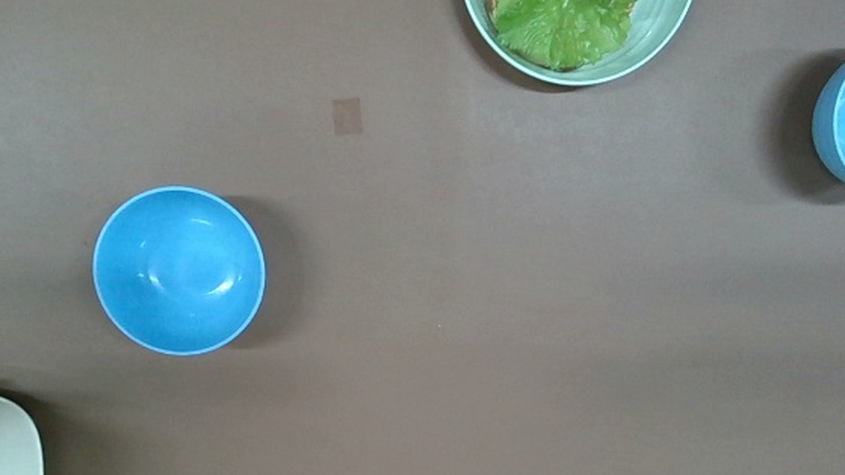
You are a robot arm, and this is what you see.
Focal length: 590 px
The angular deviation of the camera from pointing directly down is 8°.
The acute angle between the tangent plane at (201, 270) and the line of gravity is 86°.
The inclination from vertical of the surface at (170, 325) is 32°.
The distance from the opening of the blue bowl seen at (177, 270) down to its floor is 46 millimetres.
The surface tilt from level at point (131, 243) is 58°.
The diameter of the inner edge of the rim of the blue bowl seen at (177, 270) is 125 millimetres.
